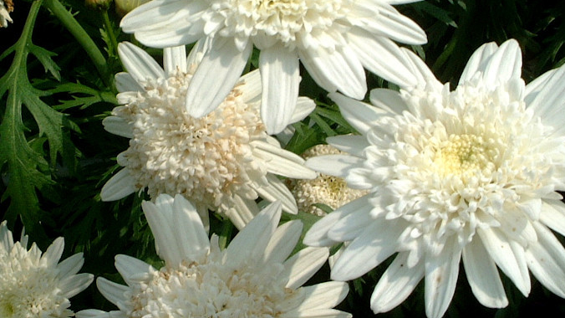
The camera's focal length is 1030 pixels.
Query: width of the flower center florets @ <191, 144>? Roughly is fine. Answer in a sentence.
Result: It measures about 3 cm.
